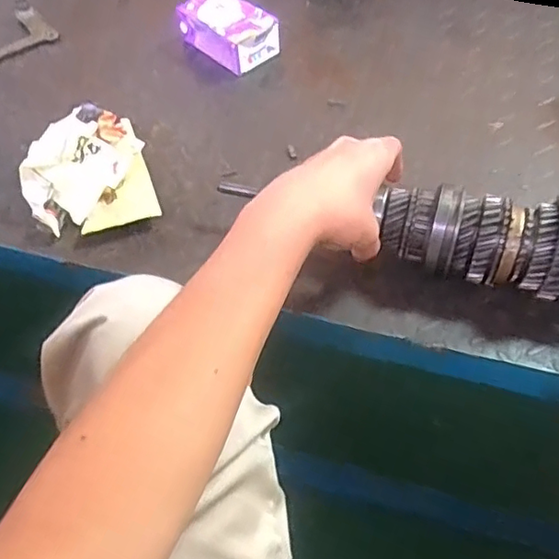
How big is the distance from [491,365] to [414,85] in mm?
332

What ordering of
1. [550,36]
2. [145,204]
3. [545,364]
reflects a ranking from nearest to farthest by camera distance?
[545,364]
[145,204]
[550,36]

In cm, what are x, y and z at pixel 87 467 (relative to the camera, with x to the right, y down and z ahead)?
(-8.6, 8.5, 25.4)

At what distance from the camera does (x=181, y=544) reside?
0.310m

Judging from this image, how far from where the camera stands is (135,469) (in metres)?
0.260

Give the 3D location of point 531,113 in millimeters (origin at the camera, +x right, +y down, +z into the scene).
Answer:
(254, -167, 568)

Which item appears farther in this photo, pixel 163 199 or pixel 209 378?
pixel 163 199

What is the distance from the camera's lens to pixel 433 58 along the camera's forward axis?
24.80 inches

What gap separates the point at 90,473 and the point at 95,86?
0.477 m

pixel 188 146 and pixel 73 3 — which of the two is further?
pixel 73 3

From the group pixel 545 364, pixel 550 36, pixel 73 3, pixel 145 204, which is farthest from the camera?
pixel 73 3

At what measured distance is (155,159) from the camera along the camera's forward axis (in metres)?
0.542

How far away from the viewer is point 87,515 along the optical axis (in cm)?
24.8

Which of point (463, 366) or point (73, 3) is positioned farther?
point (73, 3)

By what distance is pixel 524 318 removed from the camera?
0.427 meters

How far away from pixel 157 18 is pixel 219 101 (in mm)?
189

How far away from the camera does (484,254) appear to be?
0.409 m

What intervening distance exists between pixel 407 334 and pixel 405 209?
9.3cm

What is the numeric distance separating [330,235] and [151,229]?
19.9 cm

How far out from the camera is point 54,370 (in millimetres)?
360

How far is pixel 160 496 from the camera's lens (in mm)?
266

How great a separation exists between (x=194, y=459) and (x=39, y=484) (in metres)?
0.072

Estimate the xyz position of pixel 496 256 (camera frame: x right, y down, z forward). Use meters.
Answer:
(0.155, -0.016, 0.403)
